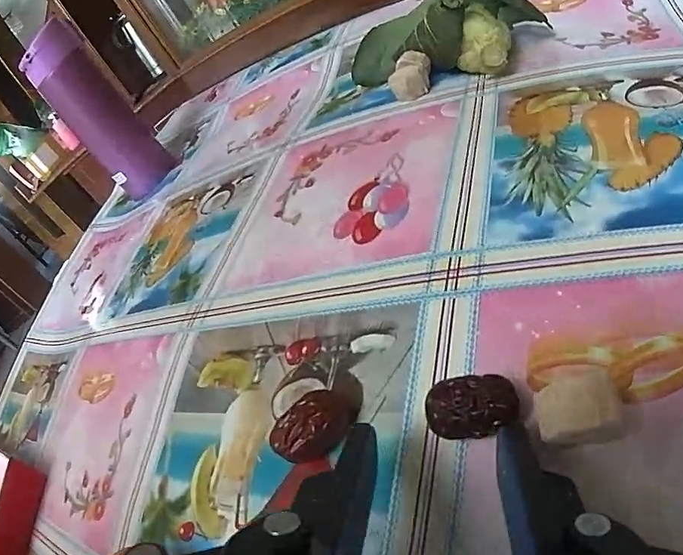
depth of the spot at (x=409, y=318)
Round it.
~0.16m.

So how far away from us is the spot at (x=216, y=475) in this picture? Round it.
~0.17m.

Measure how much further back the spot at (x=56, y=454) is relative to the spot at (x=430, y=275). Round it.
~0.08m.

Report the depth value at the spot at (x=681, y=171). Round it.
~0.14m.

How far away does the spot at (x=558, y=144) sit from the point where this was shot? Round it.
~0.18m.

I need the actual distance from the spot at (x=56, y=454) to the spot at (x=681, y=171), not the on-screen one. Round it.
~0.37m.

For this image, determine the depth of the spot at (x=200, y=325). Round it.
~0.23m.

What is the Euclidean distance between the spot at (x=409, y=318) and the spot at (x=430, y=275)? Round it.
~0.02m.

